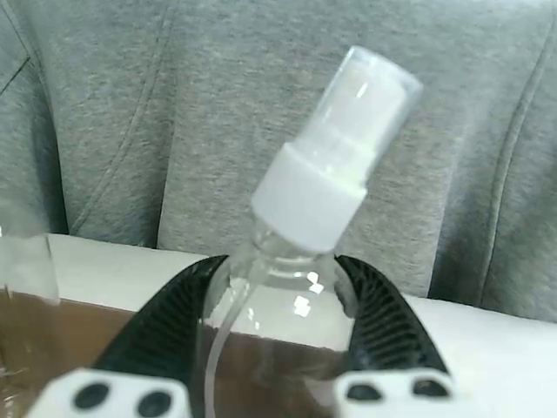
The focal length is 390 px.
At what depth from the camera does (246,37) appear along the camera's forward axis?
0.210 meters

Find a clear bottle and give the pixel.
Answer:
[277,305]

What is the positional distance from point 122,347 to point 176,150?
0.188 m

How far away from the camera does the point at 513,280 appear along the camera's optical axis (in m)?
0.240

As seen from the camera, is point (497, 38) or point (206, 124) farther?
point (206, 124)

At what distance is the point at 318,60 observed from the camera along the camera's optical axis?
0.671ft

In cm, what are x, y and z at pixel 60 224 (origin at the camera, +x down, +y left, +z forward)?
(1.3, 19.3, 33.6)

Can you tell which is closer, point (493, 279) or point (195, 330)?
point (195, 330)

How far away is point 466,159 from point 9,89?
0.324m

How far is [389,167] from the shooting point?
0.726ft

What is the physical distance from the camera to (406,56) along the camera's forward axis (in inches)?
7.61

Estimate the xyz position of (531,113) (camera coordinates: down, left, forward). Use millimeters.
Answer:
(-50, -129, 208)

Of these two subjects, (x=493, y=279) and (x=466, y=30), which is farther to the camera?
(x=493, y=279)

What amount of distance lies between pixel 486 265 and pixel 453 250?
0.021 m

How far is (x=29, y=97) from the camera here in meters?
0.304

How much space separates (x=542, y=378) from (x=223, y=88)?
0.221 meters

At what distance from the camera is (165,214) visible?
0.904 feet

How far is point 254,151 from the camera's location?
0.773ft
